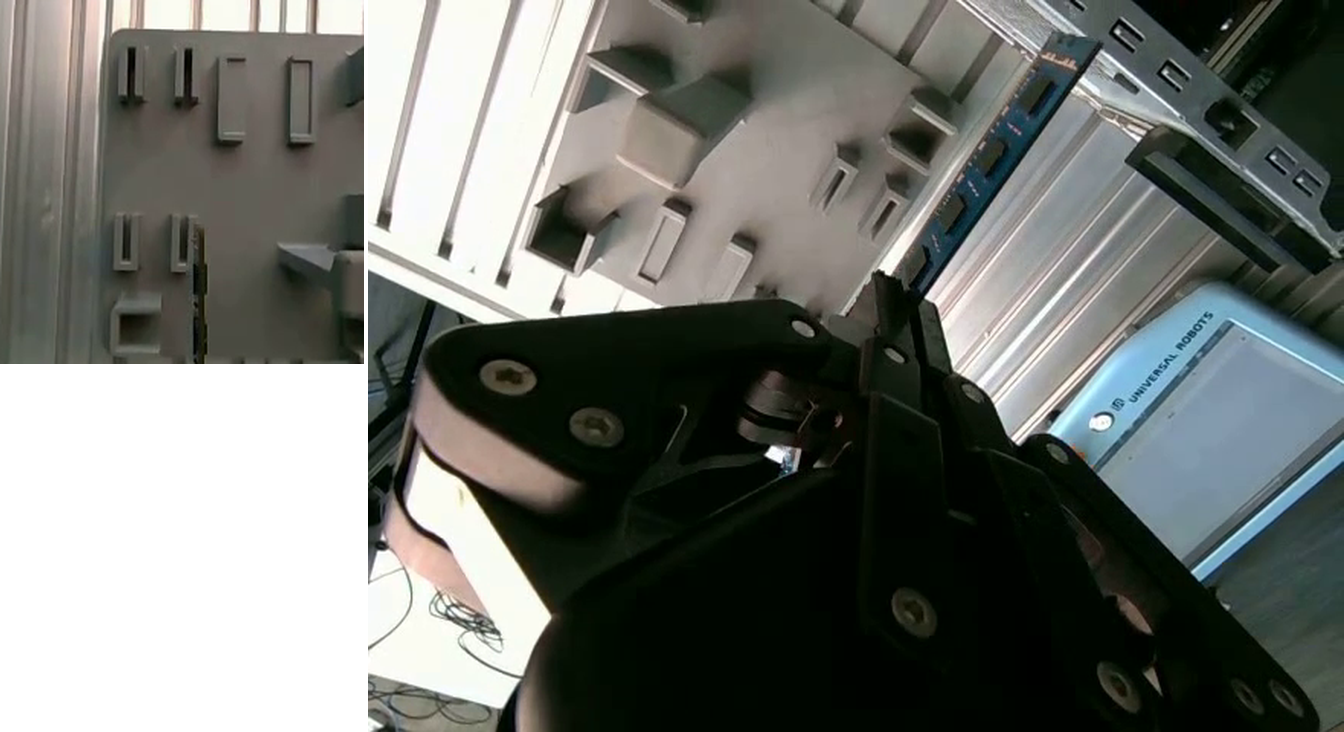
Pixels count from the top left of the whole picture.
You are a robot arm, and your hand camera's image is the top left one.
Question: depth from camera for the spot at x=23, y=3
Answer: Roughly 0.413 m.

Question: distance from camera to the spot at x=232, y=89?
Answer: 0.398 m.

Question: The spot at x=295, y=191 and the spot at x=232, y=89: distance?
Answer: Roughly 0.079 m in a straight line.

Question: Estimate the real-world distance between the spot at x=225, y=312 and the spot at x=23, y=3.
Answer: I'd say 0.249 m.

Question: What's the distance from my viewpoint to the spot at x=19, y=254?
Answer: Somewhere near 0.406 m.

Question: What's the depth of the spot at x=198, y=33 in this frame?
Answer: The camera is 0.408 m from the spot at x=198, y=33.

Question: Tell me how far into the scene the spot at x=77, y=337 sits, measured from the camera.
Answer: 0.405 m from the camera.

